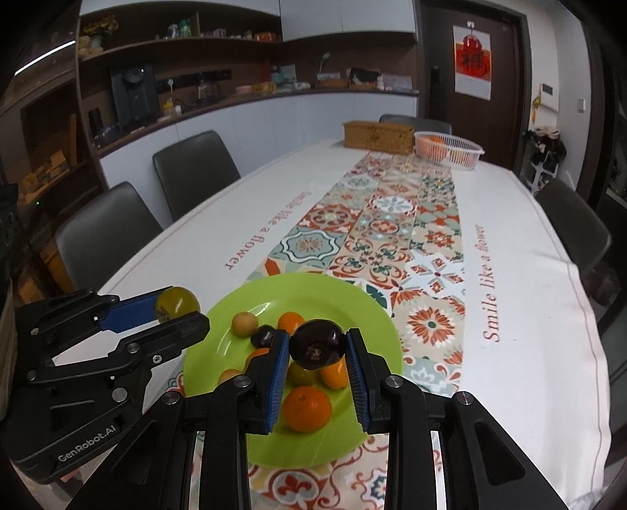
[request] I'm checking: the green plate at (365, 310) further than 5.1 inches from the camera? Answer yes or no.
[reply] Yes
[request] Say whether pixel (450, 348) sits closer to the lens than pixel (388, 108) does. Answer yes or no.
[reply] Yes
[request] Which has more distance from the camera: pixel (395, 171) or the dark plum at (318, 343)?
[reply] Pixel (395, 171)
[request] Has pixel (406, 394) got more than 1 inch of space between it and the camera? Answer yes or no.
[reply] Yes
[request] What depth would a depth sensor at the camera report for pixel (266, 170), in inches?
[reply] Approximately 26.9 inches
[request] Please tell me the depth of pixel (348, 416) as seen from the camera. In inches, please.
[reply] Approximately 6.9 inches
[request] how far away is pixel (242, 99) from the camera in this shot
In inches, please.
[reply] Approximately 43.3 inches
